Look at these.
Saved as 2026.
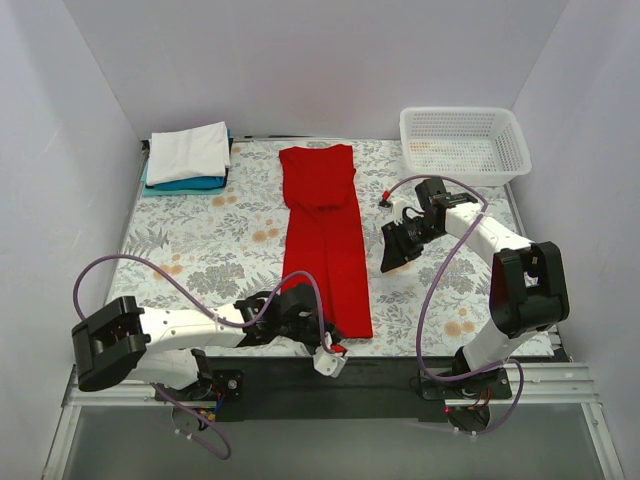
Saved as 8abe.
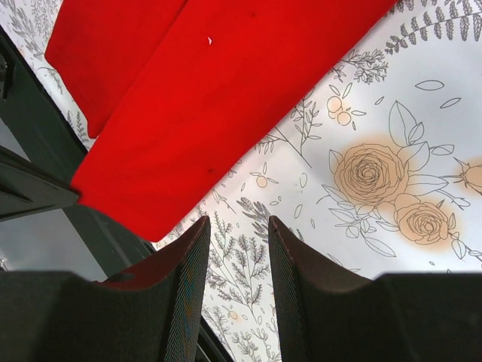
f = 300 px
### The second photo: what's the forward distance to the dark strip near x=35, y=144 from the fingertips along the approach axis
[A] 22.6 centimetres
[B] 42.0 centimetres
[A] 22.6 centimetres

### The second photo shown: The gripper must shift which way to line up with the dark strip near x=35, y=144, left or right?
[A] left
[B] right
[A] left

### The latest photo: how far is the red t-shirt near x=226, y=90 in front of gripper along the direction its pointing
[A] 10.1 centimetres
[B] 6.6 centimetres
[A] 10.1 centimetres

